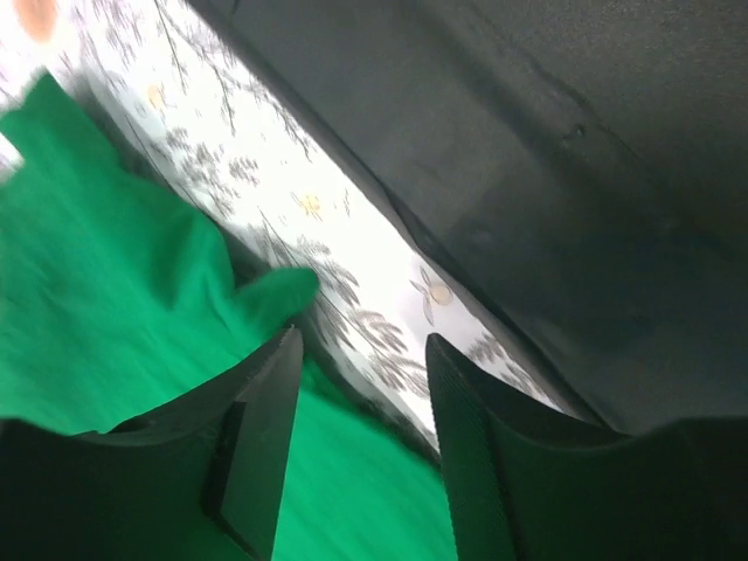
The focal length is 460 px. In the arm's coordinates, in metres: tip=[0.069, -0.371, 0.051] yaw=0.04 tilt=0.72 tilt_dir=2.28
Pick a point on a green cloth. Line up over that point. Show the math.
Green cloth: at (146, 274)
Going straight down, the gripper lands at: (405, 304)
Gap right in the picture ≈ -0.110 m
Gap up in the picture ≈ 0.004 m
Picture right, in the arm's axes = (cos(yaw), sin(yaw)) = (cos(0.04), sin(0.04)) = (0.999, 0.040)
Picture up, in the arm's axes = (-sin(yaw), cos(yaw)) = (-0.040, 0.999)
Move = gap right × picture right + gap up × picture up = -0.110 × (0.999, 0.040) + 0.004 × (-0.040, 0.999) = (-0.110, 0.000) m
New position = tip + move = (0.069, -0.371) + (-0.110, 0.000) = (-0.041, -0.371) m
Distance to move = √((-0.110)² + 0.000²) = 0.110 m
Lined up already (within 0.02 m)? 0.110 ≥ 0.02, so no
